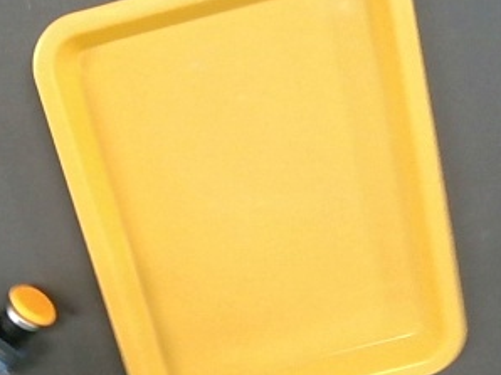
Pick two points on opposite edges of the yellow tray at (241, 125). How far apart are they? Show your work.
True size ≈ 26.6 cm
Opposite edges: (86, 237), (435, 145)
Size in pixels = √((435 − 86)² + (237 − 145)²) = 361 px
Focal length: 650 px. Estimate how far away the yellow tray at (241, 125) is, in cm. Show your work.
Distance from the camera = focal length × true size ÷ size in pixels = 650 × 26.6 ÷ 361 = 47.9 cm
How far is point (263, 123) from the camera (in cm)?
49.2
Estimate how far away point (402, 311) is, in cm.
53.6
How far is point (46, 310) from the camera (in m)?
0.512
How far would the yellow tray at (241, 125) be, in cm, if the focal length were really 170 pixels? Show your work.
Distance from the camera = focal length × true size ÷ size in pixels = 170 × 26.6 ÷ 361 = 12.5 cm
